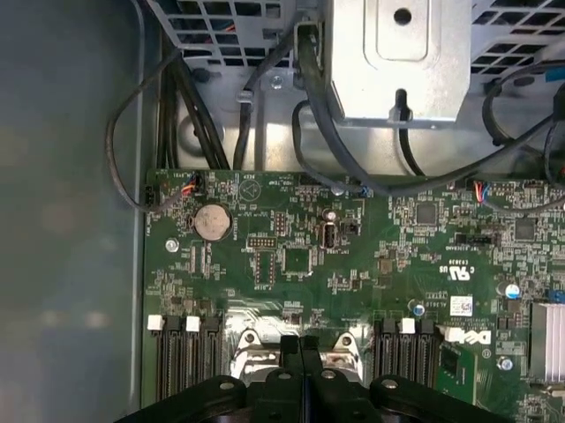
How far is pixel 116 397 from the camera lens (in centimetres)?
17.9

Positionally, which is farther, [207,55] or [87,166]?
[207,55]

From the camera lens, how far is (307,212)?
0.202 m

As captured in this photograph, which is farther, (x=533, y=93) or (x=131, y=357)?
(x=533, y=93)

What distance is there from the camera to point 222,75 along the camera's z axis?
0.217m

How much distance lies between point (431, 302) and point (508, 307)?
0.043 meters

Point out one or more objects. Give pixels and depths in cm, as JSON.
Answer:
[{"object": "green board", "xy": [291, 264], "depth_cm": 20.2}]

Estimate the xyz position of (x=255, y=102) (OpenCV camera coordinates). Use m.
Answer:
(-0.015, -0.070, 0.215)

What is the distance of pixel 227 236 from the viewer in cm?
20.2

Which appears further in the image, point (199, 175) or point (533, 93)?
point (533, 93)

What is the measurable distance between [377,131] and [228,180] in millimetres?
96

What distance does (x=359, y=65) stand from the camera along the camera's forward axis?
0.394 ft

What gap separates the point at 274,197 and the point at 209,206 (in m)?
0.037

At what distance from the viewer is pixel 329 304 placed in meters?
0.202

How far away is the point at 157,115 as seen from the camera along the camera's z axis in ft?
0.705

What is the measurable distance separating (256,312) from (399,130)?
0.445ft

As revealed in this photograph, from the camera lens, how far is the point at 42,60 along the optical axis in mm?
116

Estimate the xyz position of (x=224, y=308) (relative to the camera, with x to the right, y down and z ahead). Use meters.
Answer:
(-0.032, 0.054, 0.202)
